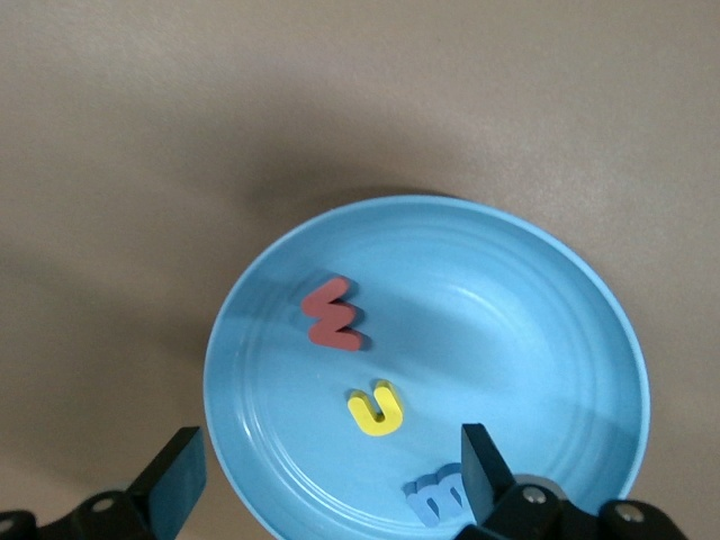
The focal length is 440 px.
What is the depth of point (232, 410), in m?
0.214
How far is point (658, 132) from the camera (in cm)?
17.8
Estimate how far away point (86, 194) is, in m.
0.218
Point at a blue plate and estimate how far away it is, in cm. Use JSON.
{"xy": [491, 326], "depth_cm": 20.1}
